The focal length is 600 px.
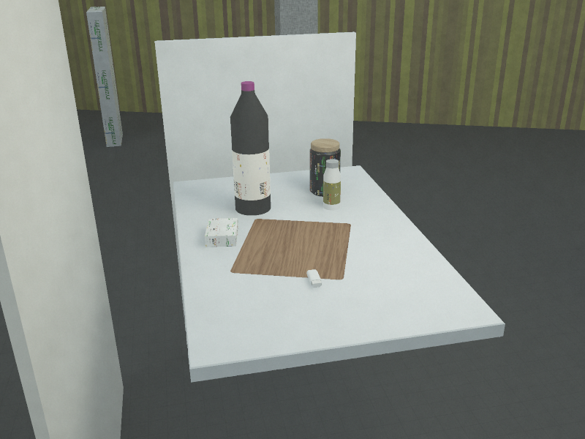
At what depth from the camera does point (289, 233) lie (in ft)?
4.480

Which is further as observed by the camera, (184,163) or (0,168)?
(184,163)

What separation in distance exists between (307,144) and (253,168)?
45.3 cm

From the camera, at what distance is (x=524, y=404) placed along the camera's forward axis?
72.40 inches

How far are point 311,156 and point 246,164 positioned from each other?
201 millimetres

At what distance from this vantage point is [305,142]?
5.973 feet

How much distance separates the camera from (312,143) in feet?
5.011

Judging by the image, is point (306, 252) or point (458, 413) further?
point (458, 413)

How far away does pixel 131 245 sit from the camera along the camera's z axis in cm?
282.0

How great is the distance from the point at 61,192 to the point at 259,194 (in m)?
0.447

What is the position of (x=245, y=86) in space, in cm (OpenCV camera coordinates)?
(-10.6, -29.8, 135.4)

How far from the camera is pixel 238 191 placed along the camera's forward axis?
4.743 ft

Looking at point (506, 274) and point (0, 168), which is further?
point (506, 274)

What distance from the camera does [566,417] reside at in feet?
5.863

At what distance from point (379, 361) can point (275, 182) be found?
2.530 ft

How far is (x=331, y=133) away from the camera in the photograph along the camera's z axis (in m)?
1.827

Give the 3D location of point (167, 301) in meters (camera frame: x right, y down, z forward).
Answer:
(-0.496, 0.322, 2.385)
